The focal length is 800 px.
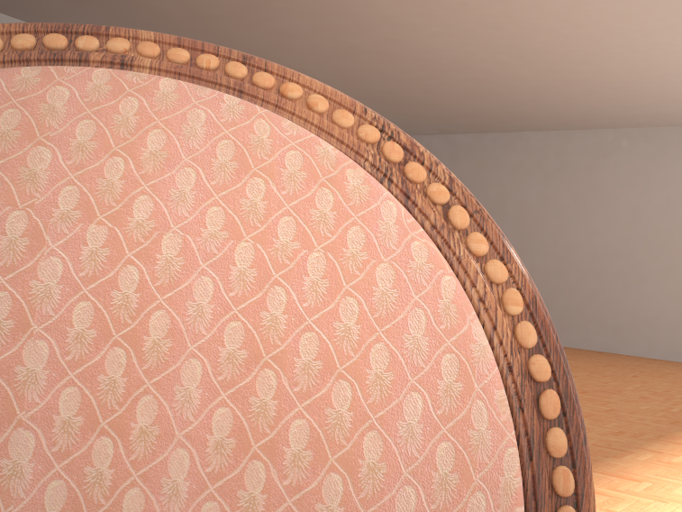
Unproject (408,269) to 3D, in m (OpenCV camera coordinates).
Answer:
(0.02, 0.00, 0.30)

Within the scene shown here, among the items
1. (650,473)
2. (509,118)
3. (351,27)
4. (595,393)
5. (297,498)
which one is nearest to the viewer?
(297,498)

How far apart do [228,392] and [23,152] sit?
0.11 metres

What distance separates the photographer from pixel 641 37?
9458 mm

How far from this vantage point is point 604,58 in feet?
34.1

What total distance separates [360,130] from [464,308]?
9cm

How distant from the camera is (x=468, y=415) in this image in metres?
0.28

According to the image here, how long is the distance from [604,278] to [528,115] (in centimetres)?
319

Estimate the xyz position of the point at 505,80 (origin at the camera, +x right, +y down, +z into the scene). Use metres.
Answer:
(2.45, -2.60, 11.91)

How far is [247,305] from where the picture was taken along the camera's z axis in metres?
0.28

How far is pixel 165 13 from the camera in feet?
33.6

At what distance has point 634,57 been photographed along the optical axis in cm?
1022

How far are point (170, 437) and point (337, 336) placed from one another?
67 millimetres

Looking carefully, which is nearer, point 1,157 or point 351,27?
point 1,157

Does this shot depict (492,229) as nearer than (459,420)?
No

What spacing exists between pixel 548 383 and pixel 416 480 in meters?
0.07

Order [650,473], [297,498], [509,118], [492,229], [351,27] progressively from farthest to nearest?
1. [509,118]
2. [351,27]
3. [650,473]
4. [492,229]
5. [297,498]

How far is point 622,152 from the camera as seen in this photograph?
47.0 ft

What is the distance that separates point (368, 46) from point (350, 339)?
35.9ft

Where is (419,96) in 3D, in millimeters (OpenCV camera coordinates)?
(1307, -2666, 13369)

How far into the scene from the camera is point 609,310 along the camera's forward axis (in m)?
14.2

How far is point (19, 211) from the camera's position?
0.28m

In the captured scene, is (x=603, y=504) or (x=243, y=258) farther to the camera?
(x=603, y=504)
